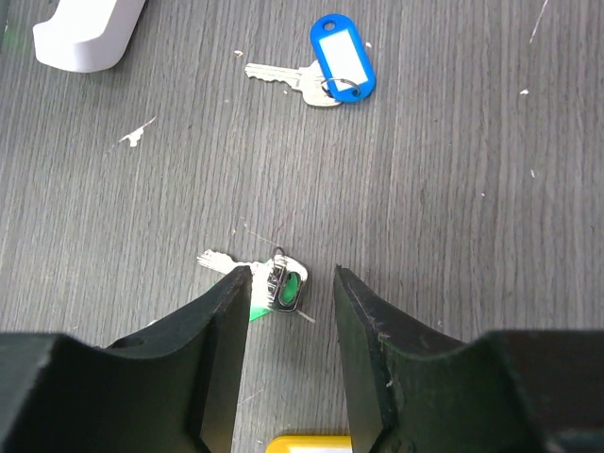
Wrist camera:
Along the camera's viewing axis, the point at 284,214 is 17.4 cm out.
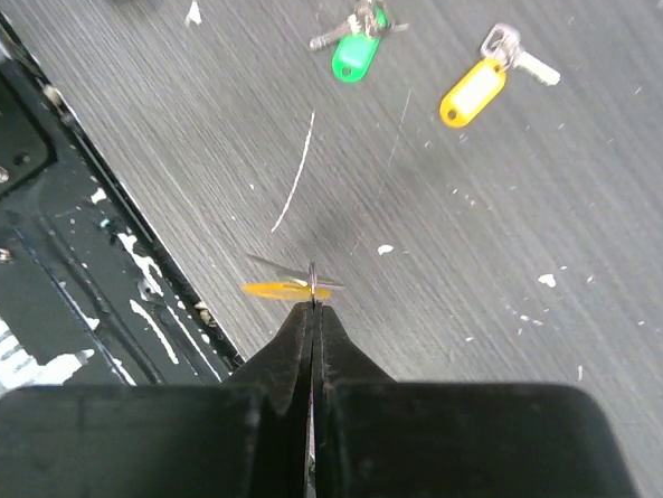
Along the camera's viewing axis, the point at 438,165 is 28.0 cm out.
